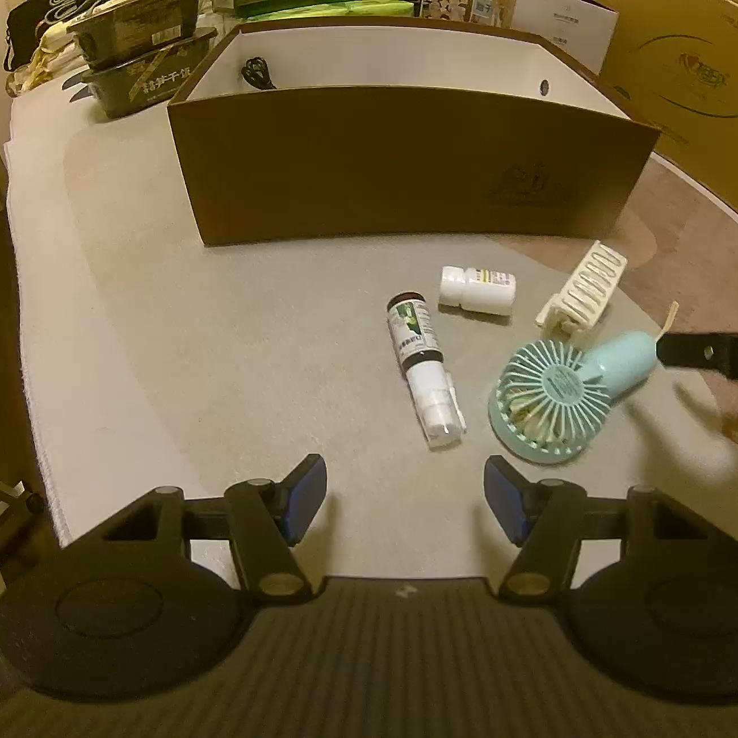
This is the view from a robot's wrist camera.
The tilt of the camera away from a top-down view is 31°.
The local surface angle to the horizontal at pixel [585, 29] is 89°.
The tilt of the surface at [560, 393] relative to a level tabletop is 1°.
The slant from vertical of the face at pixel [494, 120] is 1°.
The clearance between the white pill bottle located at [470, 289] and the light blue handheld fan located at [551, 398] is 3.8 cm.
